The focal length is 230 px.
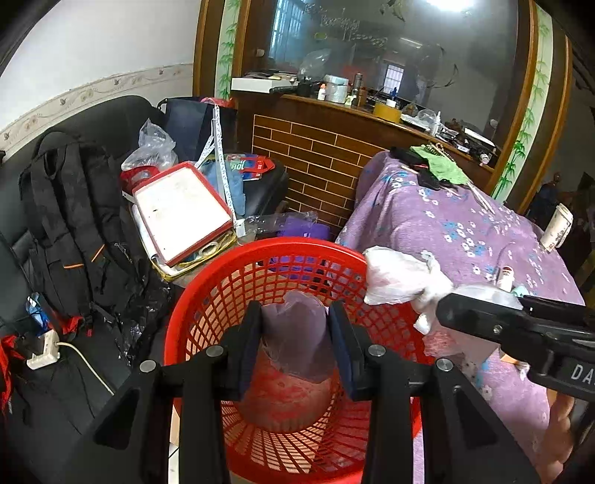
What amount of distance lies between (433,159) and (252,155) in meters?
0.705

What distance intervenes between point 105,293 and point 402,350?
627 millimetres

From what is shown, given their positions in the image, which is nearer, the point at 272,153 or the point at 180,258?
the point at 180,258

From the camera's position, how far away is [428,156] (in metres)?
0.510

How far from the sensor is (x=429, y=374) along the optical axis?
0.063 meters

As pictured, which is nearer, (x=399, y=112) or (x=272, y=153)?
(x=399, y=112)

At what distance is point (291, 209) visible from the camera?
1.113m

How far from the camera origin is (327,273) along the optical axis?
0.231 meters

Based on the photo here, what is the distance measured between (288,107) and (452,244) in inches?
31.72

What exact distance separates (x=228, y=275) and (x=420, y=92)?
103.8cm

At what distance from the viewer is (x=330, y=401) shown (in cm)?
24.8

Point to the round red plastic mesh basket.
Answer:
(208, 298)

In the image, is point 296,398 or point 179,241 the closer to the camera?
point 296,398

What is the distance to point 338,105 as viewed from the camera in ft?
2.392

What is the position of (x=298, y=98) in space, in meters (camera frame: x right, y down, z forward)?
(0.008, -0.585, 0.760)

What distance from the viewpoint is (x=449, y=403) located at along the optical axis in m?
0.045

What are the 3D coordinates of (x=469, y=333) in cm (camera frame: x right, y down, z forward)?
(8.9, 4.4, 8.6)

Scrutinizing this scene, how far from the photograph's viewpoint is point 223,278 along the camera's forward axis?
179 millimetres

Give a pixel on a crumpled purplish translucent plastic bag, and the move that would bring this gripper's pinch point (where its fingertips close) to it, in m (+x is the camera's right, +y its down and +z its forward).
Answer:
[294, 335], offset (-0.001, 0.008, -0.026)
